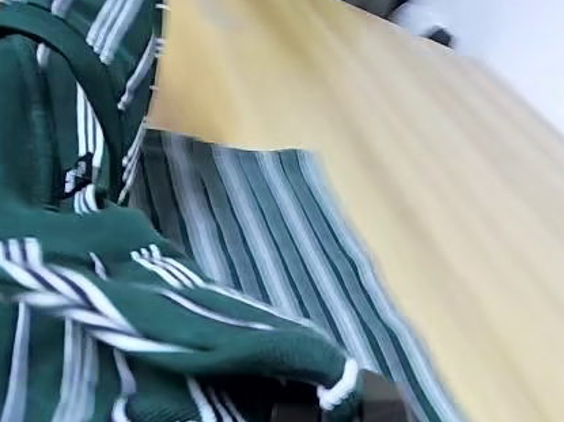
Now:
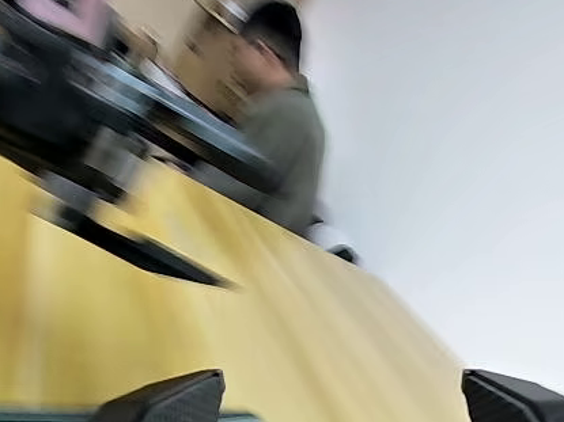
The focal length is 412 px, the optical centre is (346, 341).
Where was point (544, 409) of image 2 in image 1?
on the gripper
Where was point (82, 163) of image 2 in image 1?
out of view
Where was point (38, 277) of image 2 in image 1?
hidden
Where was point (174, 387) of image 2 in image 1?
on the gripper
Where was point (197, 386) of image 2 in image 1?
on the gripper
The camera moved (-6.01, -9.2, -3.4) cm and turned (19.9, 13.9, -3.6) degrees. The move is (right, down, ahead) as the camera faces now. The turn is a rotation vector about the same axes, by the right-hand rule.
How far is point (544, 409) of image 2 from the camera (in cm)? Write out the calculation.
Same point in image 1: it moves with the camera, so can't triangulate
Estimated depth ~ 7.1 cm
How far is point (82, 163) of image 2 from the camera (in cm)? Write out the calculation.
Same point in image 1: out of view, so can't triangulate
Estimated depth ~ 20.4 cm
